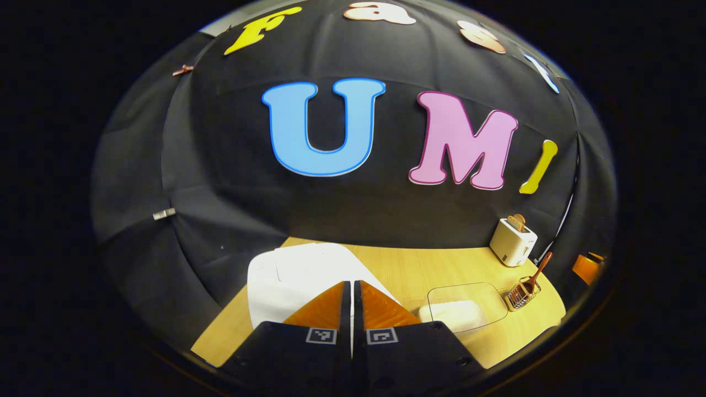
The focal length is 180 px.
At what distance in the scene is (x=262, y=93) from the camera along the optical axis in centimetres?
35.7

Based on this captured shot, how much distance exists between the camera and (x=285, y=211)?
1.952 feet

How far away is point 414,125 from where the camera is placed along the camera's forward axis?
398 mm

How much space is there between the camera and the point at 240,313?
30.2cm

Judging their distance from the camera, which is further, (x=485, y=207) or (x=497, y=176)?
(x=485, y=207)

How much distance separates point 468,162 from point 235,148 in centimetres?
72.2

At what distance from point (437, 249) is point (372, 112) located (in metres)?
0.64

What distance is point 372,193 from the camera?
528 millimetres

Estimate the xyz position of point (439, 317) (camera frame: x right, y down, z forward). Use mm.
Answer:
(224, 328, 321)

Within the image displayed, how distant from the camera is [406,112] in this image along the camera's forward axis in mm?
380

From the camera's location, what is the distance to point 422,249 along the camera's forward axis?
0.67m

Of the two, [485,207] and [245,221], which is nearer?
[485,207]

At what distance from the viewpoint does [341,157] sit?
0.46m

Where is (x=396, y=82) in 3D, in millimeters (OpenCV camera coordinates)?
(112, -346, 333)

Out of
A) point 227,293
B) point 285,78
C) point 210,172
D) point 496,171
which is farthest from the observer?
point 227,293

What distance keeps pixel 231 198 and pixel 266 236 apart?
0.754 feet

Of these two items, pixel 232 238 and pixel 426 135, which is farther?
pixel 232 238

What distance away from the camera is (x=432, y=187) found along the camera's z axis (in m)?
0.50

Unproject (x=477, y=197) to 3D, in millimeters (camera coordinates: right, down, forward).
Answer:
(433, -28, 501)

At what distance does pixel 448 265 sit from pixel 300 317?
650mm

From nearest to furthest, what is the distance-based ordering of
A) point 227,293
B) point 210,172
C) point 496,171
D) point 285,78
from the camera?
1. point 285,78
2. point 496,171
3. point 210,172
4. point 227,293

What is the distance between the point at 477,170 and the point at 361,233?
0.47m

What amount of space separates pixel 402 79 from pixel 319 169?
365 millimetres
